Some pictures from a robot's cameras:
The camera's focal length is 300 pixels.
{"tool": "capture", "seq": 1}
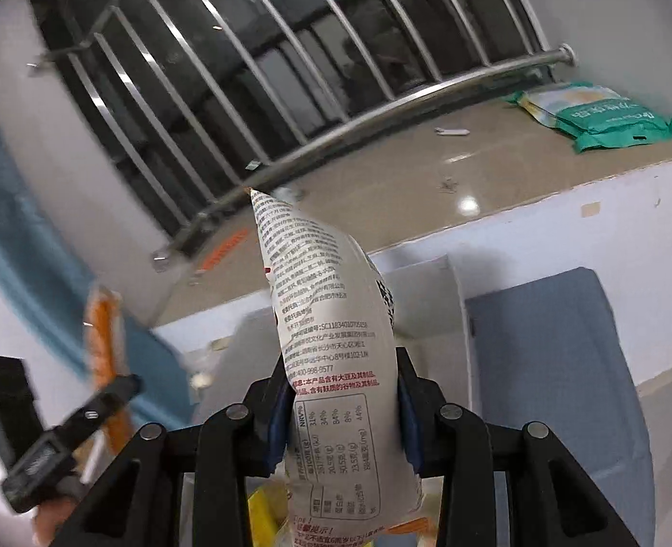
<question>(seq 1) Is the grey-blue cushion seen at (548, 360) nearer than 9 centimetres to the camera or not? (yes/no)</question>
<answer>No</answer>
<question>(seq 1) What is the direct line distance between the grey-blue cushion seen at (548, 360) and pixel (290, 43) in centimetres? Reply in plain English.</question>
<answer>Around 84.1 centimetres.</answer>
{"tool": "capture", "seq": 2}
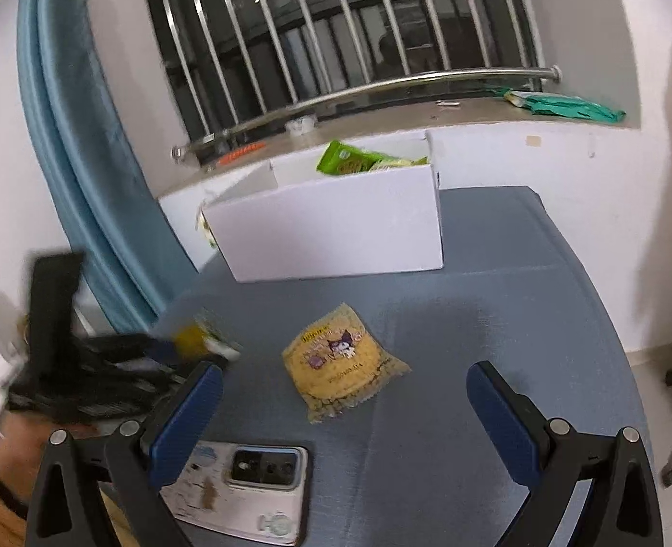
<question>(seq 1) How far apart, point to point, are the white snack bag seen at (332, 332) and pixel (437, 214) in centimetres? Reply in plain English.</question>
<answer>About 28.2 centimetres.</answer>
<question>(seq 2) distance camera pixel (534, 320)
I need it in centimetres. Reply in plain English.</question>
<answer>21.6 centimetres, roughly.</answer>
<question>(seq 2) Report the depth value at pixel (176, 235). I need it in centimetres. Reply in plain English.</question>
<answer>The depth is 74.0 centimetres.</answer>
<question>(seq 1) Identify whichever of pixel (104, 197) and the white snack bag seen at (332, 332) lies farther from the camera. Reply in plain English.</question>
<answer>Pixel (104, 197) is more distant.</answer>
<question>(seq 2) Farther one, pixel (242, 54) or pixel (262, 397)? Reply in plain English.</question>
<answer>Pixel (242, 54) is the farther one.</answer>
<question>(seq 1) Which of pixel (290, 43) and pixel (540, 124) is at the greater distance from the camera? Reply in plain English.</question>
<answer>Pixel (290, 43) is further.</answer>
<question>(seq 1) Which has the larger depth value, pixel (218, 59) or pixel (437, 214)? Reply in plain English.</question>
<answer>I'd go with pixel (218, 59).</answer>
